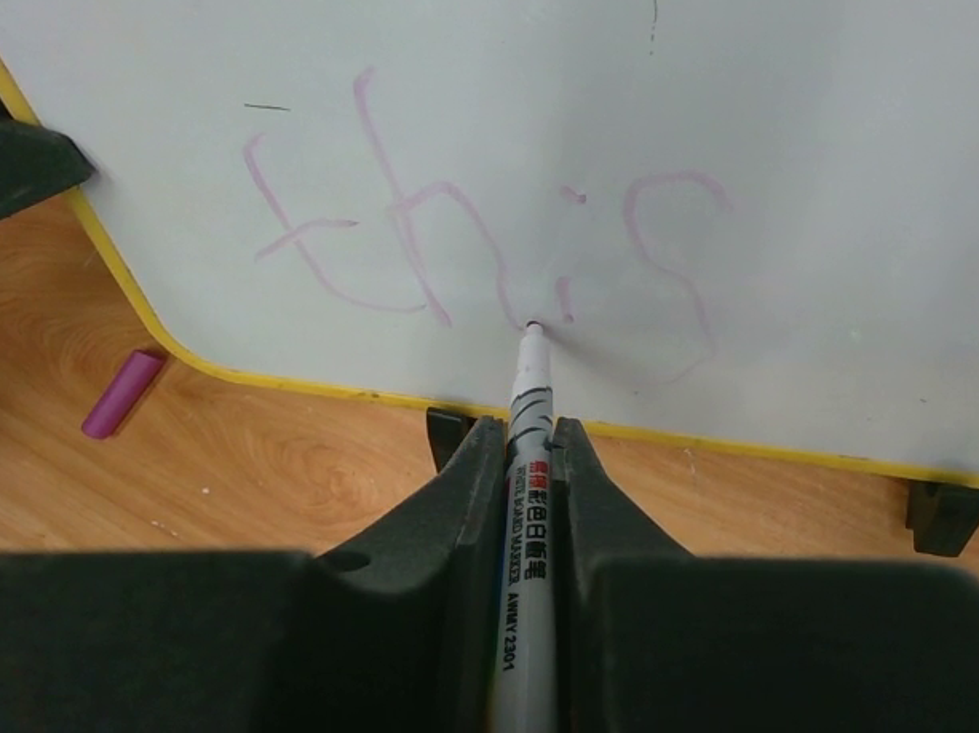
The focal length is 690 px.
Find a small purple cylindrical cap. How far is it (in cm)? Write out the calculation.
Location: (138, 372)
Edge pixels: (92, 436), (151, 353)
Span in the image = sqrt((151 - 92)^2 + (436 - 353)^2) = 102 px
Actual span ≈ 4.2 cm
Distance = focal length * actual span / span in the image = 690 * 4.2 / 102 = 28.4 cm
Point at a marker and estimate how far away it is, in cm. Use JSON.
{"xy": [524, 652], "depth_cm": 8.4}
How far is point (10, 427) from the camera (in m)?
0.295
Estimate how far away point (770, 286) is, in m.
0.167
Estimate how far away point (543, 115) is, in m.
0.148
